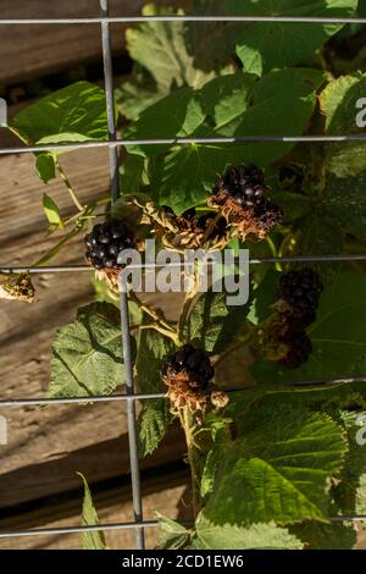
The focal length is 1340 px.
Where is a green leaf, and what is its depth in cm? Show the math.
Position in the image: (258, 120)
Opposite edges: (156, 200), (322, 77)
Span in pixels = √((322 − 156)² + (200 − 77)²) = 207 px
Real span ≈ 8.3 cm
Distance = focal length × real span ÷ span in pixels = 1340 × 8.3 ÷ 207 = 53.7 cm
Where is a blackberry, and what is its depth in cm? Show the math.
Position in the image: (189, 365)
Opposite edges: (164, 362), (214, 371)
Span in pixels = √((214 − 164)² + (371 − 362)²) = 51 px
Real span ≈ 1.9 cm
Distance = focal length × real span ÷ span in pixels = 1340 × 1.9 ÷ 51 = 49.9 cm
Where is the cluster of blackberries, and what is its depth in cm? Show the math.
Position in the image: (298, 313)
Opposite edges: (293, 368), (301, 269)
Span in pixels = √((301 − 293)² + (368 − 269)²) = 99 px
Real span ≈ 4.0 cm
Distance = focal length × real span ÷ span in pixels = 1340 × 4.0 ÷ 99 = 54.1 cm
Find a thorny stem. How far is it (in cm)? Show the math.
Position in the image: (192, 456)
Opposite edges: (186, 407), (195, 517)
Span in pixels = √((195 − 186)² + (517 − 407)²) = 110 px
Real span ≈ 4.4 cm
Distance = focal length × real span ÷ span in pixels = 1340 × 4.4 ÷ 110 = 53.6 cm
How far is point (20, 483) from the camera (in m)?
0.655
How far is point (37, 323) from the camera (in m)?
0.647
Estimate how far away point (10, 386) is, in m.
0.645
